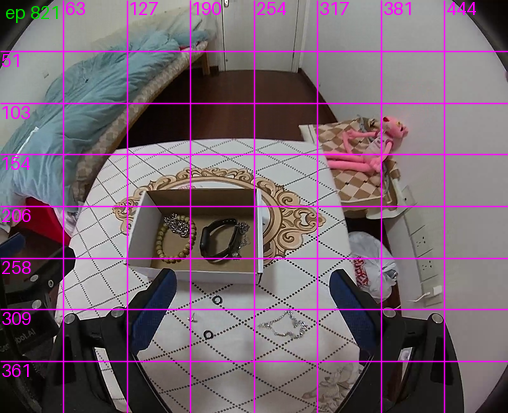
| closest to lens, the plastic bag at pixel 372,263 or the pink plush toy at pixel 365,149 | the plastic bag |
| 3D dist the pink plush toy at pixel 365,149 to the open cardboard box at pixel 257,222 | 70 centimeters |
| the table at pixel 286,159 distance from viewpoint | 40 centimeters |
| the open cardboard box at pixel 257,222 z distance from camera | 24 centimeters |
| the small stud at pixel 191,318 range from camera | 24 centimeters |
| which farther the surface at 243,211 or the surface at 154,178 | the surface at 154,178 |
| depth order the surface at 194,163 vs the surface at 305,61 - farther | the surface at 305,61 |
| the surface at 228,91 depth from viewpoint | 151 centimeters |
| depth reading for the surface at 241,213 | 32 centimeters |
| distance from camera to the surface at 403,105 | 50 centimeters |
